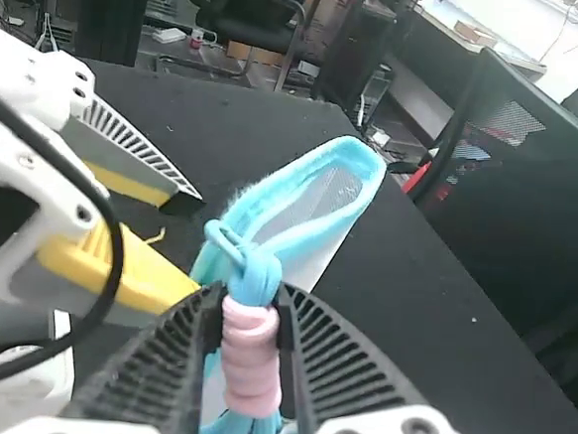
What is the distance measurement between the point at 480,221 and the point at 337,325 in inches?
29.85

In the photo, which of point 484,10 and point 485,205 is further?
point 484,10

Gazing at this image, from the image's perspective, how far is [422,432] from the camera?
0.249 feet

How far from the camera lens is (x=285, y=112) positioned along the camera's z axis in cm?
65.7

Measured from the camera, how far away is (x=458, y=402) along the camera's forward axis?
1.318 feet

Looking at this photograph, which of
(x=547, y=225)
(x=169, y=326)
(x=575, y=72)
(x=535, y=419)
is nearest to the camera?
(x=169, y=326)

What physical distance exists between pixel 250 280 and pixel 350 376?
0.045 m

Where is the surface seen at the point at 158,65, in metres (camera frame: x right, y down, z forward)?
(-0.548, -0.635, 1.869)

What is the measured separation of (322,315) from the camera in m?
0.113

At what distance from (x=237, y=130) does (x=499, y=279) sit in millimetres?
515

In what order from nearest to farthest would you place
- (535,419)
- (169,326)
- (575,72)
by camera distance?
(169,326) < (535,419) < (575,72)

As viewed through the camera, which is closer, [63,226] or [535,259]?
[63,226]

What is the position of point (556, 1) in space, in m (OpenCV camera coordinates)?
(1.216, -0.979, 2.075)

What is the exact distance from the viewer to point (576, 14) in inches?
79.38

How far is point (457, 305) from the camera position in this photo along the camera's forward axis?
495mm

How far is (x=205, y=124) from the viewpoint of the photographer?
55.8cm

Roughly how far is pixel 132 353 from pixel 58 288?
0.047 meters

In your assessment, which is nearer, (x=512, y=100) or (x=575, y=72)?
(x=512, y=100)

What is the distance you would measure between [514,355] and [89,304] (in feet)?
1.521

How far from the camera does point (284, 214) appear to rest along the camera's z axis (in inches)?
6.84

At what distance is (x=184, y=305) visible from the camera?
0.114 metres

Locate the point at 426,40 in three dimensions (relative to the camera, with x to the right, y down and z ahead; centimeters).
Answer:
(65.1, -83.5, 215.3)

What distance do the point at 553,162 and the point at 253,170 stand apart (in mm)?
479
